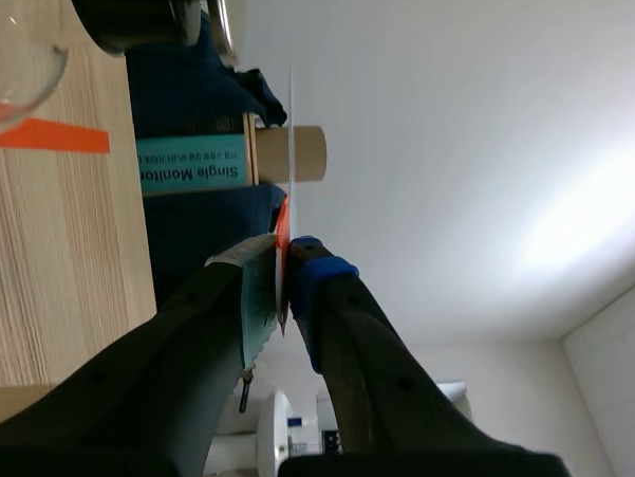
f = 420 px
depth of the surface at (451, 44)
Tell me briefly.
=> Seen from the camera, the surface at (451, 44) lies at a depth of 86.8 cm.
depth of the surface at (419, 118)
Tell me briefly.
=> Seen from the camera, the surface at (419, 118) lies at a depth of 103.0 cm.
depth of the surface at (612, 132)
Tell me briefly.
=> Seen from the camera, the surface at (612, 132) lies at a depth of 108.3 cm.
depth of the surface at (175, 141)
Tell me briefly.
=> Seen from the camera, the surface at (175, 141) lies at a depth of 49.8 cm.
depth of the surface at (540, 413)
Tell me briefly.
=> Seen from the camera, the surface at (540, 413) lies at a depth of 223.5 cm.
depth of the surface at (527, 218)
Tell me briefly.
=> Seen from the camera, the surface at (527, 218) lies at a depth of 138.9 cm.
